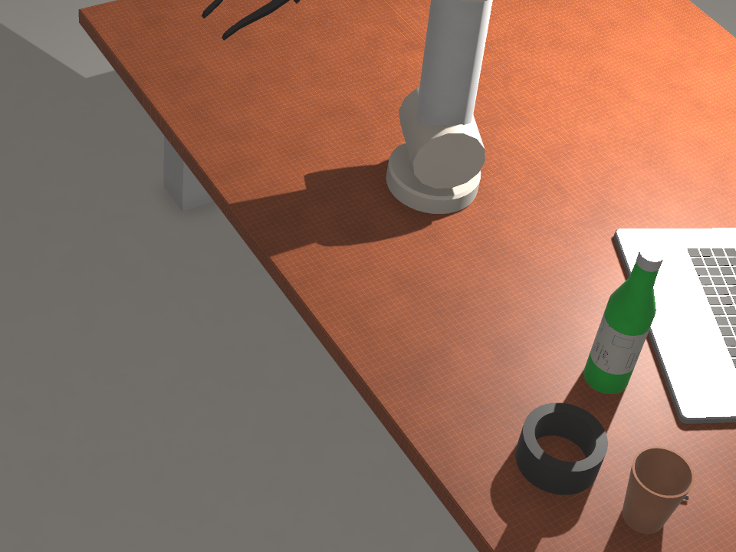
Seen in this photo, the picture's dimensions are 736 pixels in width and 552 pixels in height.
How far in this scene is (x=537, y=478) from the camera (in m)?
1.648

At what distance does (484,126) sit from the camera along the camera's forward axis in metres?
2.134

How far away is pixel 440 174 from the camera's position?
76.20 inches

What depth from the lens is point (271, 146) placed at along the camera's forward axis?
2.042m

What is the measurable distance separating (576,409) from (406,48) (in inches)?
31.72

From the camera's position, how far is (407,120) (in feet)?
6.394

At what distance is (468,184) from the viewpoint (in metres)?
1.981

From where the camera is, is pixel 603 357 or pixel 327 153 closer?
pixel 603 357

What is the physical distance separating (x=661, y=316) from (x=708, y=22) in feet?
2.513

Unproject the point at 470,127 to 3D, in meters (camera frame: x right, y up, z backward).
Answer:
(0.143, 0.208, -1.909)

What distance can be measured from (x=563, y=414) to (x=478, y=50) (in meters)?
0.498

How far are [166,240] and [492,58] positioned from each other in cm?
110.4

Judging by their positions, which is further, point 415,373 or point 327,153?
point 327,153

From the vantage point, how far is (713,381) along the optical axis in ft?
5.899

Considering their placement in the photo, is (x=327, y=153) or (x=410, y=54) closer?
(x=327, y=153)

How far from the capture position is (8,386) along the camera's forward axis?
2759 mm

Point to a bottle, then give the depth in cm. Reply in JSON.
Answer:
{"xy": [625, 326], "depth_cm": 168.6}

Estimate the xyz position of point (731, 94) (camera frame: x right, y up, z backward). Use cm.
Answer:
(60.5, 30.2, -227.0)
